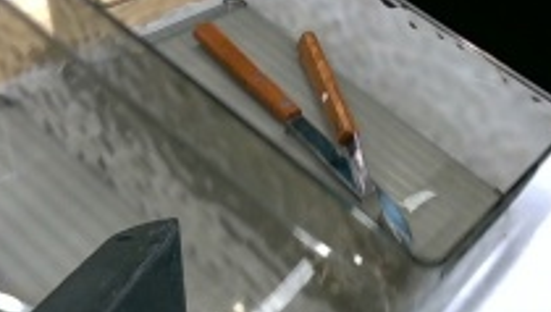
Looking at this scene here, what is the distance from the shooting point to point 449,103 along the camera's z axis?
35.3 cm

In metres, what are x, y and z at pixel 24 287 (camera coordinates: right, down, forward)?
(-0.114, 0.061, 0.270)

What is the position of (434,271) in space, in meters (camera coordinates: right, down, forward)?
(0.063, 0.045, 0.216)

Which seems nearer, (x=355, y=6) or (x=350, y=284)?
(x=350, y=284)

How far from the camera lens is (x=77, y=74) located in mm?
275

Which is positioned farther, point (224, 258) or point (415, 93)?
point (415, 93)

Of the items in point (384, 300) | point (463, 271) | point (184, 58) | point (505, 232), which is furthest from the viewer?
point (184, 58)

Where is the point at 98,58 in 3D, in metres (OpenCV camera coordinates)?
(-0.093, -0.051, 0.321)

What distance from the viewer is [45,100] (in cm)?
31.9

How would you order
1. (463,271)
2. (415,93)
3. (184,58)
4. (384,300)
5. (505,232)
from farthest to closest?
(184,58) → (415,93) → (505,232) → (463,271) → (384,300)

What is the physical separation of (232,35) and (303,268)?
23.6cm

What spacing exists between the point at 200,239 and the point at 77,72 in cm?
9.5

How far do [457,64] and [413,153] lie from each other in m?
0.063

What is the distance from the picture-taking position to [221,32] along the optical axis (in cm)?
40.7

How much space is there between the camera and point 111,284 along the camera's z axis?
78 millimetres

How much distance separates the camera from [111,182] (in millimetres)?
315

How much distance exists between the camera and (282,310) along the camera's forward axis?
27.7cm

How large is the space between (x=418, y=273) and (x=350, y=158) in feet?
0.453

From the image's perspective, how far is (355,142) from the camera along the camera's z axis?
354mm

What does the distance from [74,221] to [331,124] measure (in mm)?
162

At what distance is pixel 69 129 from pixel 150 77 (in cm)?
6.2

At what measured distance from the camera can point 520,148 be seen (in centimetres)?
32.8

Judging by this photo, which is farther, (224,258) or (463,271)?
(463,271)
